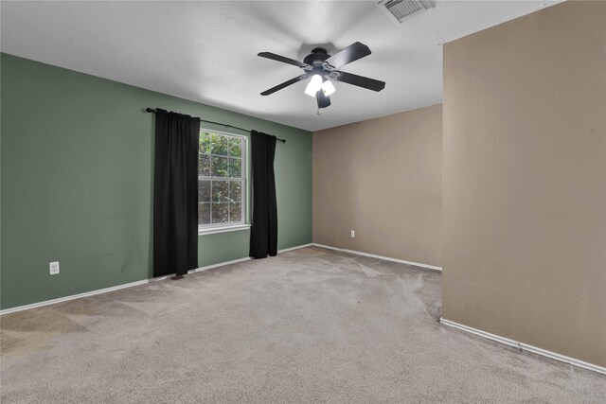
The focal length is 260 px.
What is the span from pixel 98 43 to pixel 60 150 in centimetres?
120

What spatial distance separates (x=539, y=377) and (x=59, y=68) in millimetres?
4771

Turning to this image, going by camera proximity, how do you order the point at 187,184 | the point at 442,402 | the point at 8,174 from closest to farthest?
the point at 442,402, the point at 8,174, the point at 187,184

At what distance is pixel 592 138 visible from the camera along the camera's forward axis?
5.45 feet

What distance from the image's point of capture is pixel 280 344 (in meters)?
1.97

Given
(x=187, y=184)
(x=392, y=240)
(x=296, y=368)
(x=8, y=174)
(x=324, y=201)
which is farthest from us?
(x=324, y=201)

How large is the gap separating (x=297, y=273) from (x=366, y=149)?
98.4 inches

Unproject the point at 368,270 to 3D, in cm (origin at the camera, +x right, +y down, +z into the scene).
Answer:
(97, 100, 387)

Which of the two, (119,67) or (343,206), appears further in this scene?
(343,206)

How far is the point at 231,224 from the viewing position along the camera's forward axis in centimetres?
436

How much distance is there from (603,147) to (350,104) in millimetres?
2725

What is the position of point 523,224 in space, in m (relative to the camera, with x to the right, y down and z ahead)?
(1.59, 0.16, 1.90)

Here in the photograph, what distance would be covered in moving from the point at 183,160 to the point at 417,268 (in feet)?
12.1

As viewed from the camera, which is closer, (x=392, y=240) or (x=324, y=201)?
(x=392, y=240)

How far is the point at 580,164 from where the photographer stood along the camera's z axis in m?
1.70

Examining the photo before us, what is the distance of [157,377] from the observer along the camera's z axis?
1620 millimetres

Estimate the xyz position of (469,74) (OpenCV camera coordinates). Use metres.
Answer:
(1.35, -1.04, 2.15)

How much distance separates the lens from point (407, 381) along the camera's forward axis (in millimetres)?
1582

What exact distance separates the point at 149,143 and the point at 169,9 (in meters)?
1.87

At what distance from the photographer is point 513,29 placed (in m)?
1.95

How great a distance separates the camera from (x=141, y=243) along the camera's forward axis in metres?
3.30

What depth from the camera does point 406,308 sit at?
2568 millimetres

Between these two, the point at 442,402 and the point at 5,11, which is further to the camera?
the point at 5,11
